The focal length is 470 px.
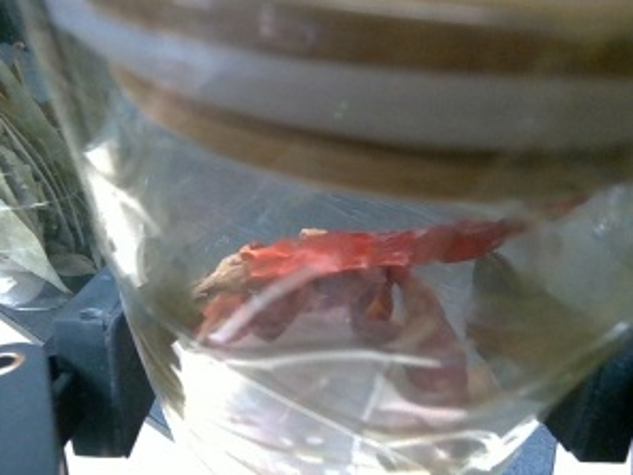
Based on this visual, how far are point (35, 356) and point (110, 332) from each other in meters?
0.010

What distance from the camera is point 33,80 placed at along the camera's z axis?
16.6 centimetres

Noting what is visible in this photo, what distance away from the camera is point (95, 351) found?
6.8 centimetres

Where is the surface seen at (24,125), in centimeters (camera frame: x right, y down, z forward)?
(-10.9, -4.2, 16.6)

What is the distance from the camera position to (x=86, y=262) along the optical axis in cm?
21.5

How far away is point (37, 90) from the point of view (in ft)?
0.551

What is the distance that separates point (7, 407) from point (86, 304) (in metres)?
0.021

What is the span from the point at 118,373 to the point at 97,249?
0.169 m

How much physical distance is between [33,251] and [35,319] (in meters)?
0.036

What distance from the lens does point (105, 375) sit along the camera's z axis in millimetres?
69

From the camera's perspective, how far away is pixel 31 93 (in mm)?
165

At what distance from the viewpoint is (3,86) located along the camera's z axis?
157mm

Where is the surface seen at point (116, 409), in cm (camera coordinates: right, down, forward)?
(-3.1, 2.7, 7.1)

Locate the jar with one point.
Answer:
(371, 298)

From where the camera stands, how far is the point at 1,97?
15.7 cm
